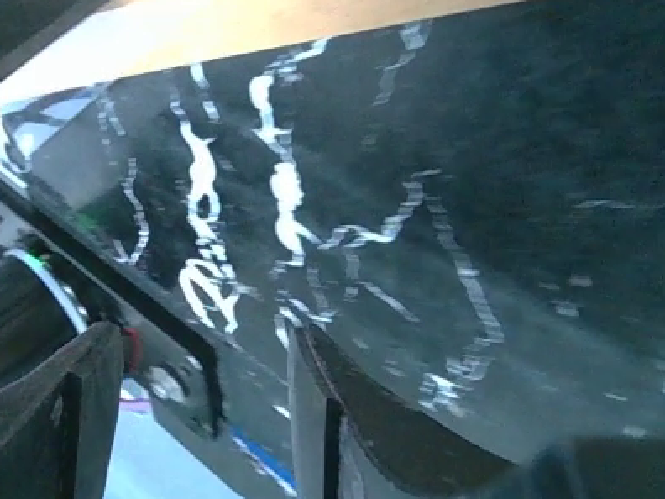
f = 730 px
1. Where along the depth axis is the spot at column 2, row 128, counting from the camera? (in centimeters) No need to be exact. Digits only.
29
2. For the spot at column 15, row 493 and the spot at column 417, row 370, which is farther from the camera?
spot at column 417, row 370
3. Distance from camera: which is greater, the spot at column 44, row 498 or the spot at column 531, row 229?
spot at column 531, row 229
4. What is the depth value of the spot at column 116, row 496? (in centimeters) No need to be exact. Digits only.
61
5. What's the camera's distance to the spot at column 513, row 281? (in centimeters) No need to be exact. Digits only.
15
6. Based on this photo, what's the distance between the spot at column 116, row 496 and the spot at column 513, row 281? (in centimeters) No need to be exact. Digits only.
55
